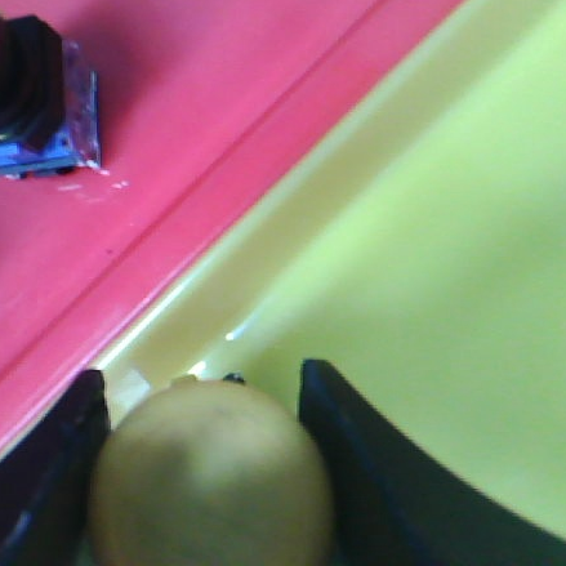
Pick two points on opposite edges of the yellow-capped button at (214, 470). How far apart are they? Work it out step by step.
True size ≈ 3.3 cm
Opposite edges: (94, 470), (325, 470)
Size in the image = 325 - 94 = 231 px
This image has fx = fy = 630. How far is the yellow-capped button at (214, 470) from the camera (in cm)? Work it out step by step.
Depth = focal length × true size / size in the image = 630 × 3.3 / 231 = 9.0 cm
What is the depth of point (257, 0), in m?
0.194
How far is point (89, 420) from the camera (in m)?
0.093
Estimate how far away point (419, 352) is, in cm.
17.3
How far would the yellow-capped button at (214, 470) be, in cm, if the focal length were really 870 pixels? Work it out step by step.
Depth = focal length × true size / size in the image = 870 × 3.3 / 231 = 12.4 cm
